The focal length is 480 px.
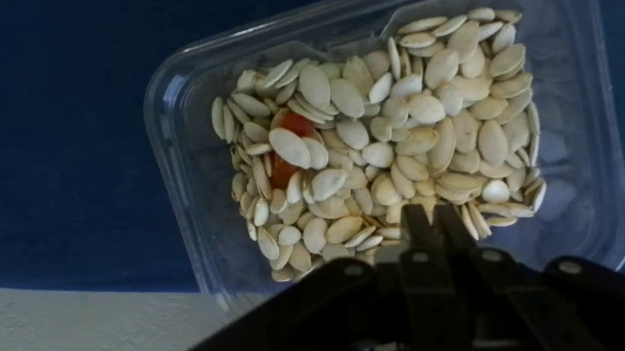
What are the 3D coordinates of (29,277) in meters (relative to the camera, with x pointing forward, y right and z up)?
(0.320, -0.181, -0.066)

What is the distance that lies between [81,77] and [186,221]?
0.130 metres

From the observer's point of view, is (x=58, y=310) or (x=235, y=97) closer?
(x=235, y=97)

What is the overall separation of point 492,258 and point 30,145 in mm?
282

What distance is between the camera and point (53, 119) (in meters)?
0.293

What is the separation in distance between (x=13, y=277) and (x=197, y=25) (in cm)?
20.5

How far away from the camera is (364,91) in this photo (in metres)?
0.211

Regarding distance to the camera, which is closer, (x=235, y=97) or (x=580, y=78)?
(x=580, y=78)

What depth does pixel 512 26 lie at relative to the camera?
0.685 ft

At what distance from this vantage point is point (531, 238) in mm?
233

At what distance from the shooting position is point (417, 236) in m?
0.139

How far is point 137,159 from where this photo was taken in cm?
28.8

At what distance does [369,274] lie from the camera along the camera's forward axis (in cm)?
12.1

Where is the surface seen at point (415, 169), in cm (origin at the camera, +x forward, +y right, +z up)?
(22.1, 4.8, 0.3)

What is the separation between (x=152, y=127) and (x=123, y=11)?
4.14 inches

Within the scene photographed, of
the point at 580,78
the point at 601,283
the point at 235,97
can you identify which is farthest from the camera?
the point at 235,97

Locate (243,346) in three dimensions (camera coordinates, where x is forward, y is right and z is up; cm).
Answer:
(9.4, -1.3, -3.3)

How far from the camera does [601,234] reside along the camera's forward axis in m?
0.188

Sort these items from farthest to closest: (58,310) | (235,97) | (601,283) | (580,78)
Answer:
1. (58,310)
2. (235,97)
3. (580,78)
4. (601,283)

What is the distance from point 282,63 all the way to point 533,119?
0.385 feet

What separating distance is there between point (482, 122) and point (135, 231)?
21.1cm

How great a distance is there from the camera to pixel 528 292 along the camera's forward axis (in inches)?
3.95

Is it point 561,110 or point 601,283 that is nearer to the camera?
point 601,283
